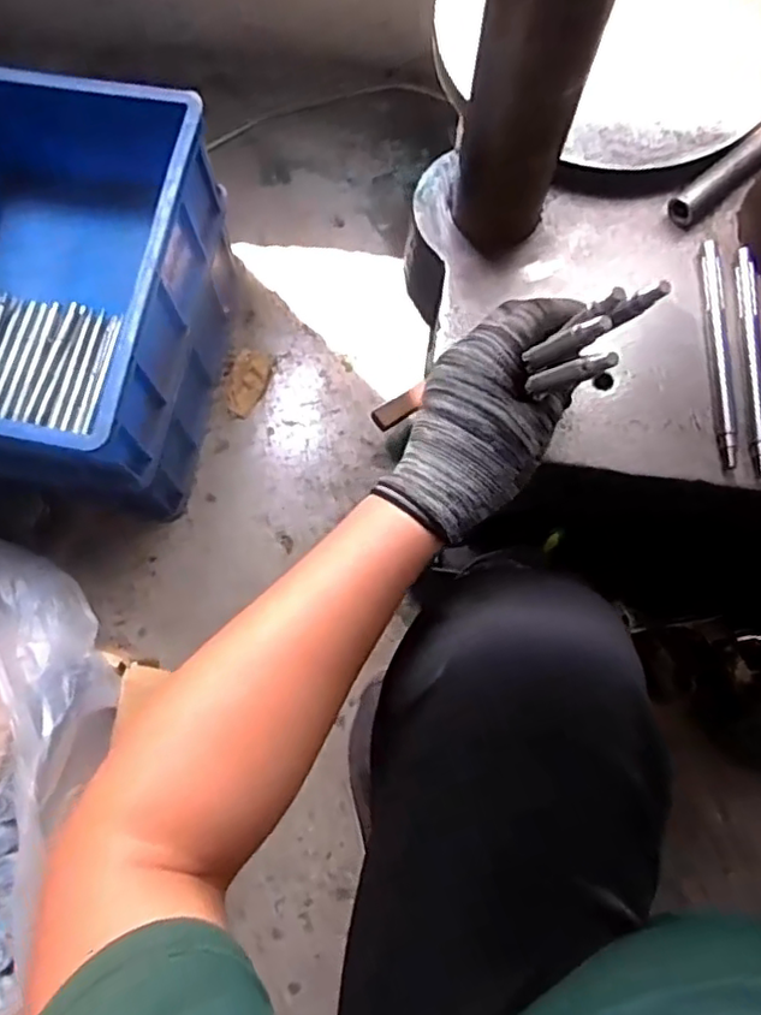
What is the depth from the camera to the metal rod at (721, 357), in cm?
48.8
